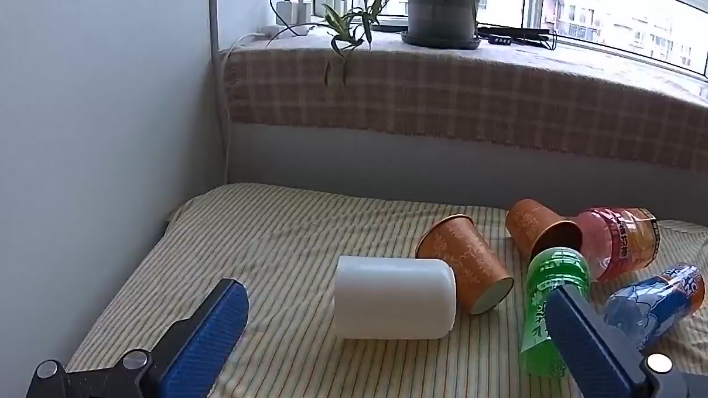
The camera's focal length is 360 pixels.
1. Poking the green bottle located at (559, 266) so it drifts away from the white cup located at (383, 297): right or left side, as the camera sees it?
left
2. Consider two statements: the green bottle located at (559, 266) is to the right of the white cup located at (383, 297), and the green bottle located at (559, 266) is to the left of the white cup located at (383, 297). Which statement holds, the second claim or the first claim?
the first claim
